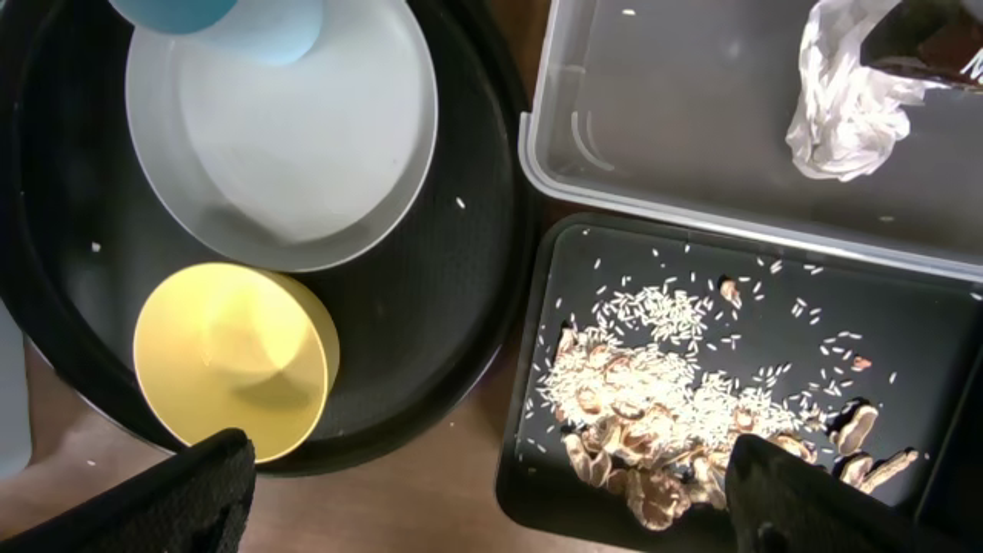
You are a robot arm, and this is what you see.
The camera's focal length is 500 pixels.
Q1. my fingertips and the yellow bowl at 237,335: how far apart (cm)? Roughly is fine.
A1. 29 cm

Q2. my fingertips and the white napkin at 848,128: how far apart (cm)? Roughly is fine.
A2. 24 cm

Q3. my fingertips and the shallow black rectangular tray at 913,312: how far apart (cm)? Roughly is fine.
A3. 31 cm

